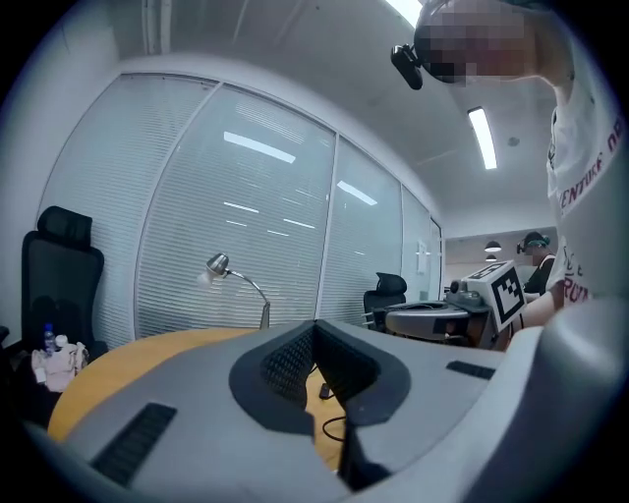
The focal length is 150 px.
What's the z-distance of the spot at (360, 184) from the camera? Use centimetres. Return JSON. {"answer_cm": 128.0}
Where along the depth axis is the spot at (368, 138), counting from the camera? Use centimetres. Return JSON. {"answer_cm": 145.8}
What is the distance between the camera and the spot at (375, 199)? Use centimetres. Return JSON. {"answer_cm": 138.7}
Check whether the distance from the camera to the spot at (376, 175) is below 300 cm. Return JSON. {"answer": true}
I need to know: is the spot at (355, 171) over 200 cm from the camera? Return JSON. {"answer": false}
